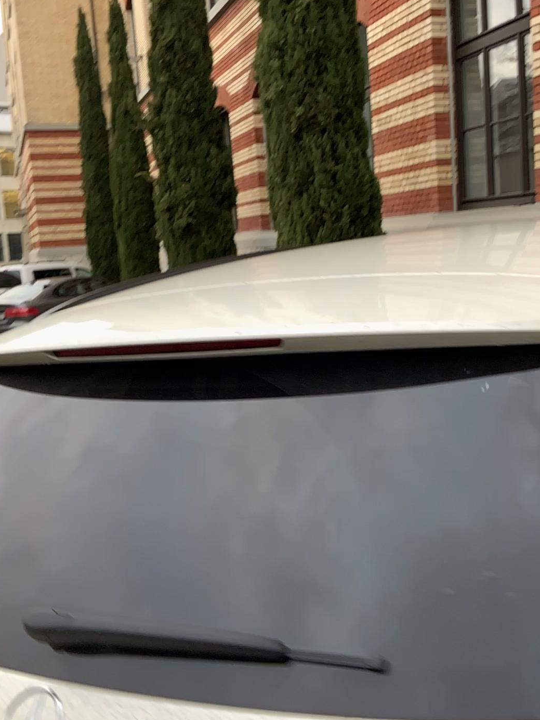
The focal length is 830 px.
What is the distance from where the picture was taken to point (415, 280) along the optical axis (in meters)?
1.12

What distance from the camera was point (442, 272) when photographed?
1.14m

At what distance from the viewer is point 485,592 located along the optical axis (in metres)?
0.79

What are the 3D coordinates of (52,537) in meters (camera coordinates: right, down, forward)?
(-0.26, 0.21, 1.02)

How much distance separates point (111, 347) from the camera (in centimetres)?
110

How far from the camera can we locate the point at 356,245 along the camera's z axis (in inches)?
61.5

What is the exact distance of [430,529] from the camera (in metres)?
0.84

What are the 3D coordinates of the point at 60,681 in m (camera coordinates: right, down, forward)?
(-0.22, 0.34, 0.90)

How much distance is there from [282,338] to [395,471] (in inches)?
8.1

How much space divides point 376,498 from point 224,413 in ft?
0.77

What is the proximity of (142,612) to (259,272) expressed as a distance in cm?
67

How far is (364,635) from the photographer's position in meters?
0.80

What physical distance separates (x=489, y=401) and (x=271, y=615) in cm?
32

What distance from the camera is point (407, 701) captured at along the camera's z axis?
2.47 ft

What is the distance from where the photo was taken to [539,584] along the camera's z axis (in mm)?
780

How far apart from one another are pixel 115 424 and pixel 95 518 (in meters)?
0.14

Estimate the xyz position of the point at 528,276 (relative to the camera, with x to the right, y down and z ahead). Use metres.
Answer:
(0.34, -0.11, 1.09)

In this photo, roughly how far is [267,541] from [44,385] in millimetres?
507
